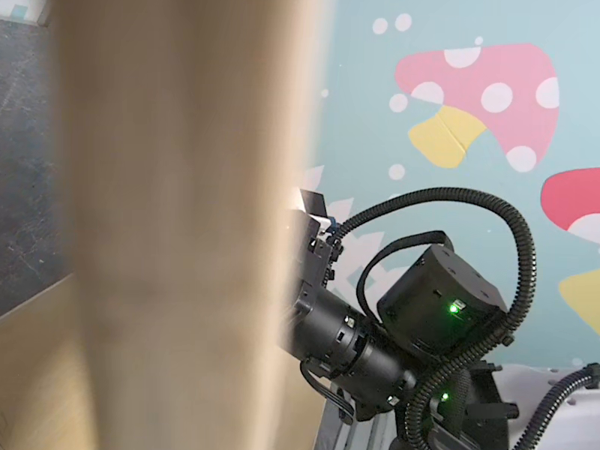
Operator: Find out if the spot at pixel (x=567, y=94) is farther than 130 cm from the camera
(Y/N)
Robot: N.
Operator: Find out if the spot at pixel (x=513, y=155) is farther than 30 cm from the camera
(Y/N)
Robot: Y.
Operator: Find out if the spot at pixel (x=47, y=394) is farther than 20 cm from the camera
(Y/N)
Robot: Y.
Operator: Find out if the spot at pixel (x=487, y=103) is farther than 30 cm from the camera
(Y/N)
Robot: Y.
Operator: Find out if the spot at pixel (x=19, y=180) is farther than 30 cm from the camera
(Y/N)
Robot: Y.
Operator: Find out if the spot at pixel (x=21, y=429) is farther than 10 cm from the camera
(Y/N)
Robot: Y.
